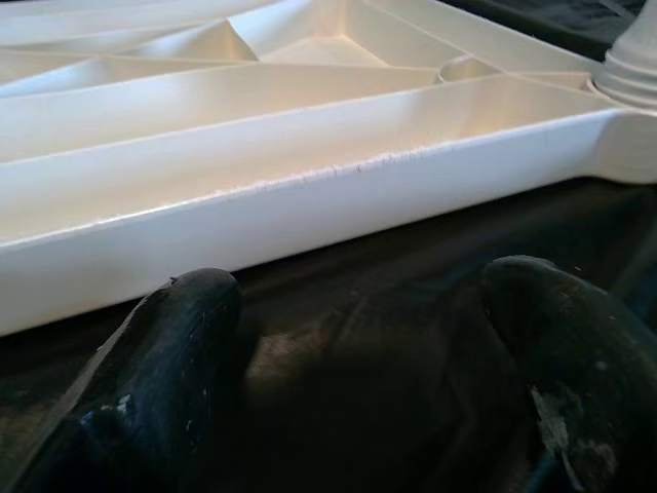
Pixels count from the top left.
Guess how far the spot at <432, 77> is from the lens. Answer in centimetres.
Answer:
About 19.5 cm from the camera.
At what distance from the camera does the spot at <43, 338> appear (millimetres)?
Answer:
Somewhere near 106 mm.
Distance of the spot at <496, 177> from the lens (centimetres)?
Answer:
Roughly 13.8 cm.
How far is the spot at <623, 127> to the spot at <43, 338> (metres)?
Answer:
About 0.195 m apart.
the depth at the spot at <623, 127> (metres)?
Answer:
Looks like 0.146 m.
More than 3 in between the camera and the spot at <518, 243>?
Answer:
yes
